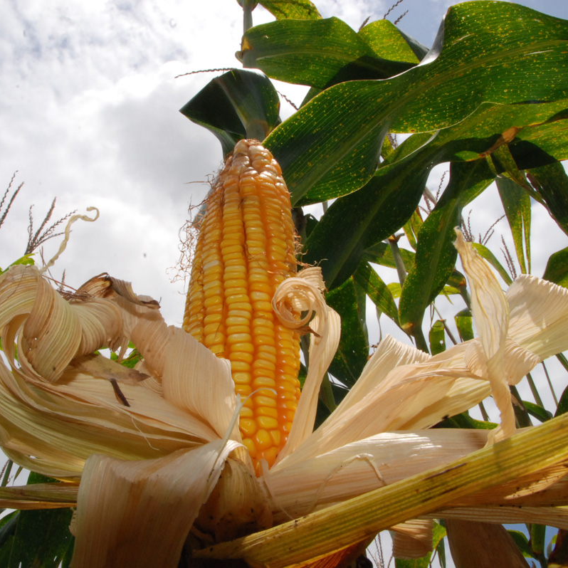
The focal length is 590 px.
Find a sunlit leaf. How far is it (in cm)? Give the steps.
Location: (316, 53)
Opposite edges: (243, 43), (411, 65)
Span in the image = √((411 − 243)² + (65 − 43)²) = 169 px
Physical span ≈ 18.6 cm
Distance from the camera = focal length × physical span ÷ span in the image = 590 × 18.6 ÷ 169 = 64.9 cm
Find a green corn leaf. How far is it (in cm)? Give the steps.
Location: (439, 243)
Opposite edges: (405, 329), (473, 162)
Span in the image = √((473 − 405)² + (329 − 162)²) = 180 px
Physical span ≈ 20.1 cm
Distance from the camera = focal length × physical span ÷ span in the image = 590 × 20.1 ÷ 180 = 65.9 cm
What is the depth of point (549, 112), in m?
0.641
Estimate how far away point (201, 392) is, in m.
0.360
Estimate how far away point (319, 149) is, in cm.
61.0
